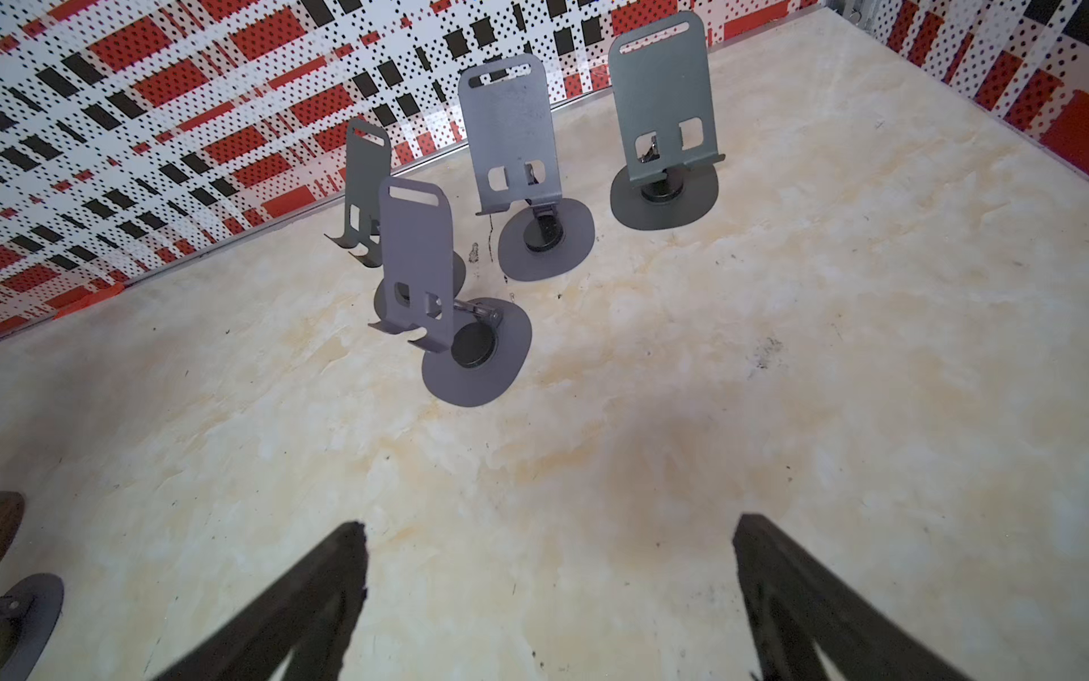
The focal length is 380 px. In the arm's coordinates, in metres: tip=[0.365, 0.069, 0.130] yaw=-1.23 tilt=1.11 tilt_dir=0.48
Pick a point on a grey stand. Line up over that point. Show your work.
Grey stand: at (663, 192)
Going straight down, the gripper lands at: (617, 587)
Gap right in the picture ≈ 0.066 m
Gap up in the picture ≈ 0.240 m
Picture right, in the arm's axes = (cos(yaw), sin(yaw)) = (cos(-1.23), sin(-1.23)) = (0.334, -0.942)
Picture up, in the arm's axes = (-sin(yaw), cos(yaw)) = (0.942, 0.334)
Move = gap right × picture right + gap up × picture up = 0.066 × (0.334, -0.942) + 0.240 × (0.942, 0.334) = (0.248, 0.018) m
Goal = tip + move = (0.365, 0.069) + (0.248, 0.018) = (0.613, 0.087) m
Distance to move = √(0.248² + 0.018²) = 0.249 m
Lined up to begin with (within 0.02 m)? 0.249 ≥ 0.02, so no
